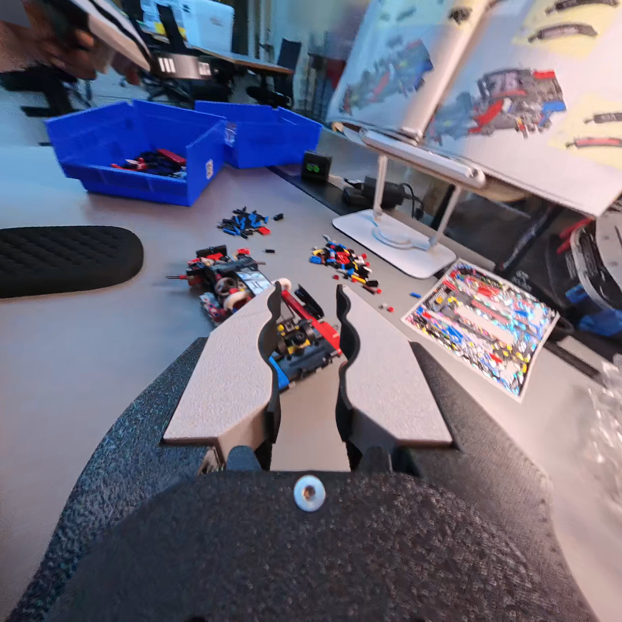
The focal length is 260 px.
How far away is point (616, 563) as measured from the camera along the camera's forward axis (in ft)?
0.669

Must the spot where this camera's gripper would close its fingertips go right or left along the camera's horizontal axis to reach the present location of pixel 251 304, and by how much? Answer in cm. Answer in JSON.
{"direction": "left", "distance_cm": 2.6}

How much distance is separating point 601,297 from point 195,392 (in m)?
0.525

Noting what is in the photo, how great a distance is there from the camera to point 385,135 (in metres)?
0.411

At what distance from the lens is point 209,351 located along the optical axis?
3.48 inches

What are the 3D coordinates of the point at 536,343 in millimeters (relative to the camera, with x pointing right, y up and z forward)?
(319, -46, 369)

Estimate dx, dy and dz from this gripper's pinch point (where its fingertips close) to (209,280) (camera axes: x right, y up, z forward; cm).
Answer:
(-12.5, 2.4, 16.9)

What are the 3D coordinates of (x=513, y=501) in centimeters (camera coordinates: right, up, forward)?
(4.1, -3.8, 5.2)

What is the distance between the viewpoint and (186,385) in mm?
76

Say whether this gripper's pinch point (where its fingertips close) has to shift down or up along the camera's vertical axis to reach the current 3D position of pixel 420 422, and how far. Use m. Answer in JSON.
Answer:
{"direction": "down", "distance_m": 0.043}

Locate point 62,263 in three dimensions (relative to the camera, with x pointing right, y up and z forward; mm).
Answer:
(-294, 56, 309)

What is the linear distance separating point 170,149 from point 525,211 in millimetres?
3952

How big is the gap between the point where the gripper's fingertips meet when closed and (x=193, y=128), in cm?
69.4

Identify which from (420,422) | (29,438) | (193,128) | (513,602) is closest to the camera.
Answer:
(513,602)

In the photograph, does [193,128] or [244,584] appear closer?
[244,584]

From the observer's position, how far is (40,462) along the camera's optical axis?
19.0 centimetres

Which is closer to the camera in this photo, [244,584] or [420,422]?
[244,584]

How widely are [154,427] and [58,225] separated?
49.6 centimetres

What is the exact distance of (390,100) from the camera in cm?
39.5

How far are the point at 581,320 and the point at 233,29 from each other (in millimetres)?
5249

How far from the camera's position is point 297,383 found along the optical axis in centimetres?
27.0

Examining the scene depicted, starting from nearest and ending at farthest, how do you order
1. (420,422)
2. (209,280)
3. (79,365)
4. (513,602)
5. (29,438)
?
(513,602) < (420,422) < (29,438) < (79,365) < (209,280)

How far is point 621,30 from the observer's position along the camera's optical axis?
27.5cm

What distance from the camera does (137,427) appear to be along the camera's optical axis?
0.065 m

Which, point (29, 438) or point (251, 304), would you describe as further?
point (29, 438)

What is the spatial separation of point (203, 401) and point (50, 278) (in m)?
0.347

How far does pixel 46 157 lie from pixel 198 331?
0.601 meters
